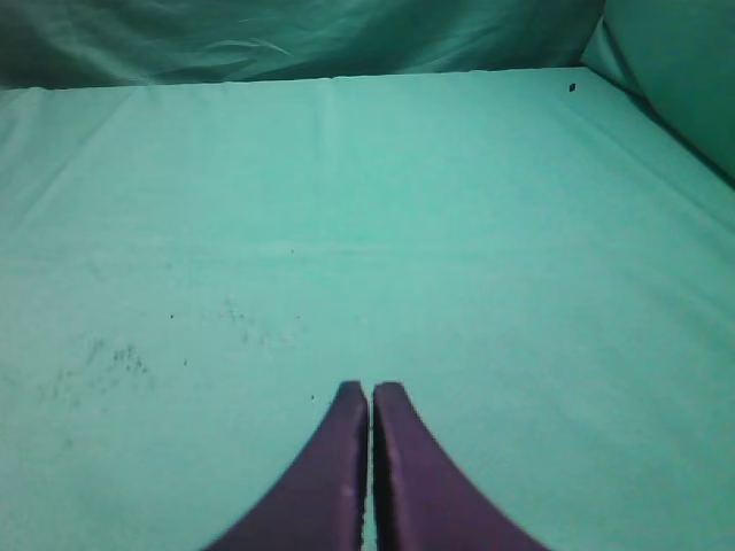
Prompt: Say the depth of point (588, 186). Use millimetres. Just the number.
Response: 446

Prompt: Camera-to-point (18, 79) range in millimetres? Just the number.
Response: 684

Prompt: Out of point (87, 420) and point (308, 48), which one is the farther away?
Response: point (308, 48)

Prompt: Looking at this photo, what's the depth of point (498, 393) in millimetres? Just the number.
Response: 298

